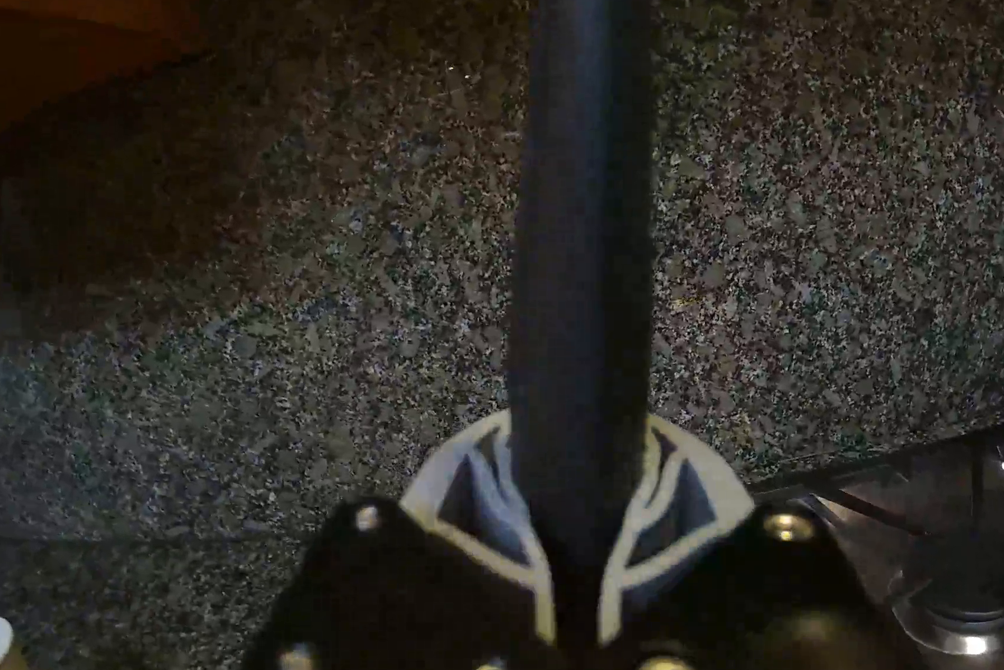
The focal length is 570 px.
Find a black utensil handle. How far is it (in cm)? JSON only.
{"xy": [582, 273], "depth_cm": 8.4}
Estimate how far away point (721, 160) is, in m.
0.457
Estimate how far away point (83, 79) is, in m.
0.413
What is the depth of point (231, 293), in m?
0.484
